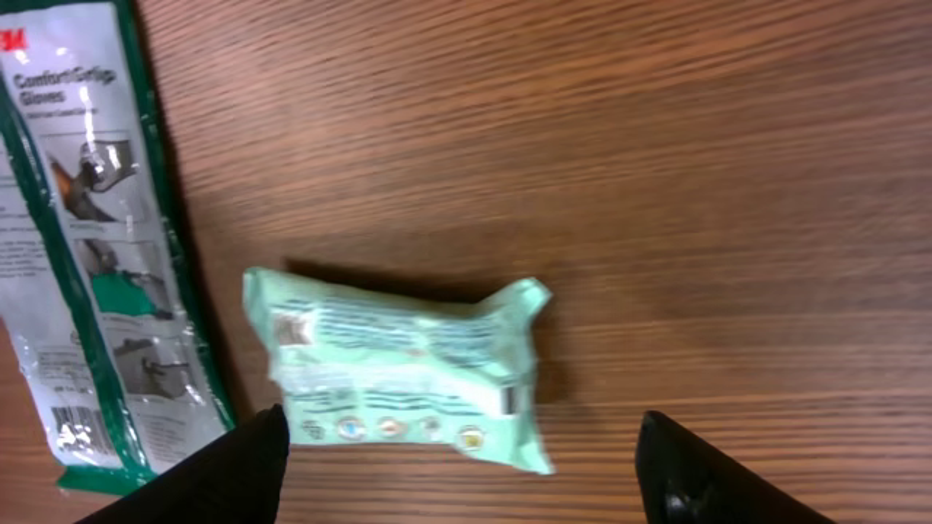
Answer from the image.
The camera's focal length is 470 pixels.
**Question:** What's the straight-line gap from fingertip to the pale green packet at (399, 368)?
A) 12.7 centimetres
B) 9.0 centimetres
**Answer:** B) 9.0 centimetres

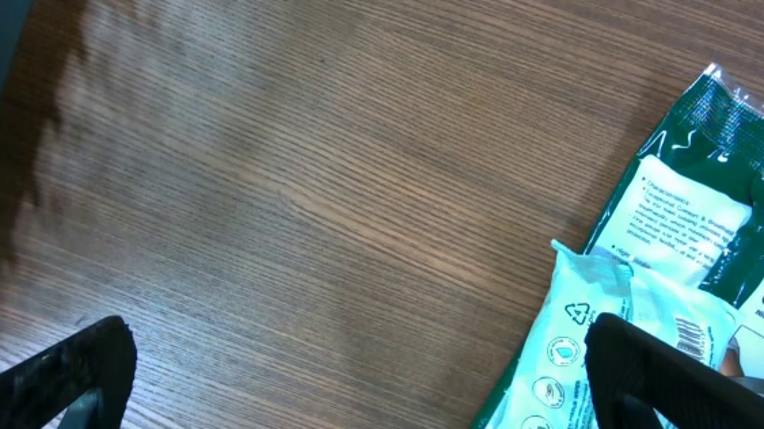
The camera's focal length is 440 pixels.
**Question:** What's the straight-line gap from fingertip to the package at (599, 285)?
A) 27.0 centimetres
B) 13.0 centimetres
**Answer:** B) 13.0 centimetres

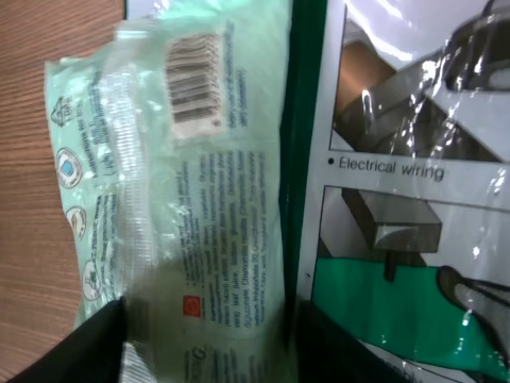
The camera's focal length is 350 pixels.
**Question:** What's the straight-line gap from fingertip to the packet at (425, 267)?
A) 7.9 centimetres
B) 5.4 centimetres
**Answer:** B) 5.4 centimetres

